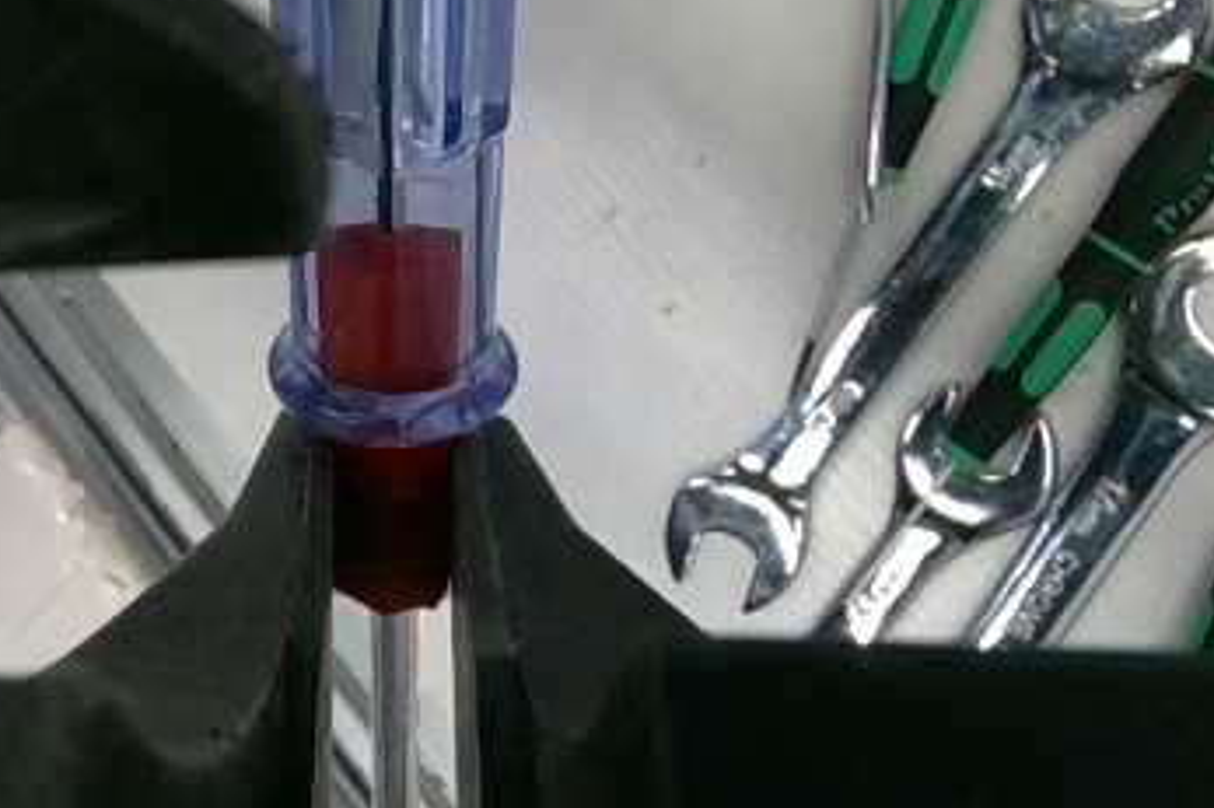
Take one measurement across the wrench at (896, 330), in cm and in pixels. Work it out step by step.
Physical size ≈ 12.9 cm
Edges: (748, 548), (1118, 8)
Size in the image = √((1118 − 748)² + (548 − 8)²) = 655 px
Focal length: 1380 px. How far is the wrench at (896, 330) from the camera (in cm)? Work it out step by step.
Distance = focal length × physical size / size in the image = 1380 × 12.9 / 655 = 27.2 cm
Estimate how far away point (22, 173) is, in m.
0.091
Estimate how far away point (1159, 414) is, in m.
0.256
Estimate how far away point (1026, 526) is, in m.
0.268
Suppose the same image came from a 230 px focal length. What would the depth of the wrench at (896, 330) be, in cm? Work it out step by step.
Distance = focal length × physical size / size in the image = 230 × 12.9 / 655 = 4.5 cm
